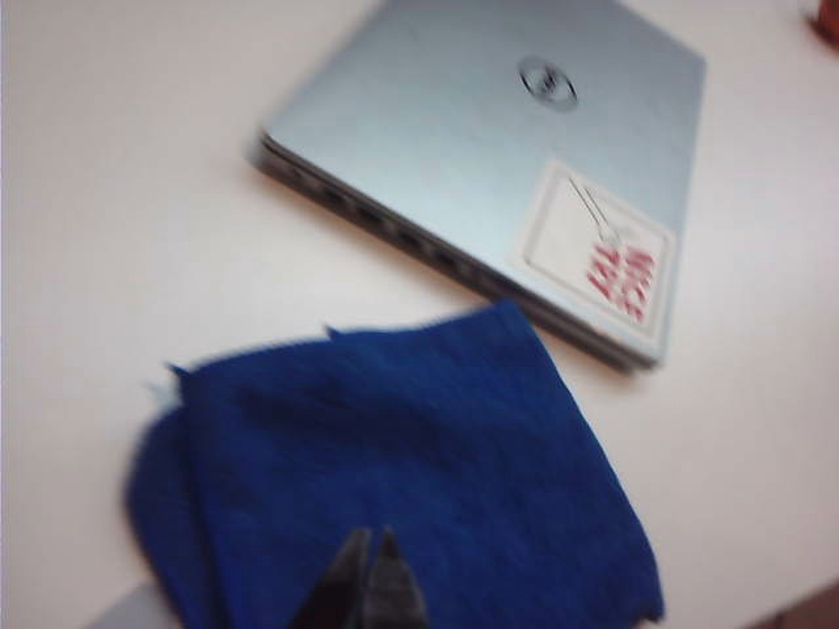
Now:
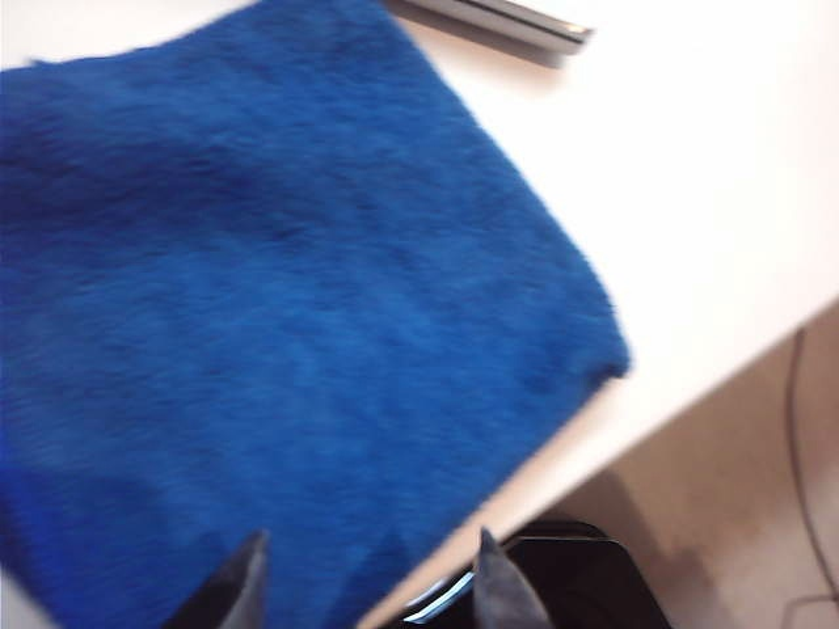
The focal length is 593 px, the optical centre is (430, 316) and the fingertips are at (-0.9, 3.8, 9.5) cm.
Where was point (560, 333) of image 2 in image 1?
[617, 579]
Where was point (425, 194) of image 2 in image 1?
[541, 458]
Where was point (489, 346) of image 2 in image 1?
[565, 577]
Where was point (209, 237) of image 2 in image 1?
[403, 460]
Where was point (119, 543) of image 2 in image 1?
out of view
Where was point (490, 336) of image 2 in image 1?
[568, 569]
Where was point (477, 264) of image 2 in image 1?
[567, 514]
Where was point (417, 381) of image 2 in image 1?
[511, 592]
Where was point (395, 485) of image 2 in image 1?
out of view
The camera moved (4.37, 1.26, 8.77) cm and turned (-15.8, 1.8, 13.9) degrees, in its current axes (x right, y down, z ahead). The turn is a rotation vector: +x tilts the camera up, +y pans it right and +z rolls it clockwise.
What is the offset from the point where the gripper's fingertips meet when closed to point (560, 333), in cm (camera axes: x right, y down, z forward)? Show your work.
In image 1: (617, 579)
Lens distortion: small
Corrected for the turn = (617, 579) rotated by (15.8, -1.8, -13.9) degrees = (619, 355)
Disparity in x = 619 - 560 = 59 px
Pixels from centre = 619 - 430 = 189 px
Depth = (focal length × move right - pixels from centre × move ahead) / disparity = (593 × 4.37 - 189 × 8.77) / 59 = (2591.41 - 1657.53) / 59 = 933.88 / 59 = 15.8 cm
Right of the camera = (x - centre x) × depth / focal length = (560 - 430) × 15.8 / 593 = 3.5 cm
Down from the camera = (y - centre y) × depth / focal length = (333 - 316) × 15.8 / 593 = 0.5 cm
From the fingertips = (right, down, depth) - fingertips = (3.5, 0.5, 15.8) - (-0.9, 3.8, 9.5) = (4.4, -3.3, 6.3) cm
Between the fingers? no
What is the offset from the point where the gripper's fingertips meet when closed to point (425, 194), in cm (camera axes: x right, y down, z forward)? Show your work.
In image 1: (541, 458)
Lens distortion: small
Corrected for the turn = (541, 458) rotated by (15.8, -1.8, -13.9) degrees = (530, 265)
Disparity in x = 530 - 425 = 105 px
Pixels from centre = 530 - 430 = 100 px
Depth = (focal length × move right - pixels from centre × move ahead) / disparity = (593 × 4.37 - 100 × 8.77) / 105 = (2591.41 - 877) / 105 = 1714.41 / 105 = 16.3 cm
Right of the camera = (x - centre x) × depth / focal length = (425 - 430) × 16.3 / 593 = -0.1 cm
Down from the camera = (y - centre y) × depth / focal length = (194 - 316) × 16.3 / 593 = -3.4 cm
From the fingertips = (right, down, depth) - fingertips = (-0.1, -3.4, 16.3) - (-0.9, 3.8, 9.5) = (0.8, -7.2, 6.8) cm
Between the fingers? no
